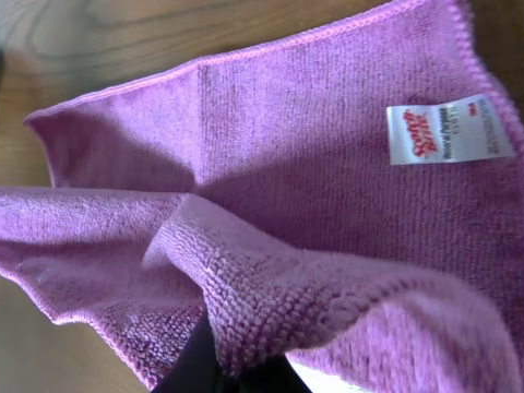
width of the white tag: 2.0 cm
measured depth of the purple cloth at pixel [268, 203]: 16.4 cm
the purple cloth at pixel [268, 203]–the white tag at pixel [452, 131] distance: 7.8 cm
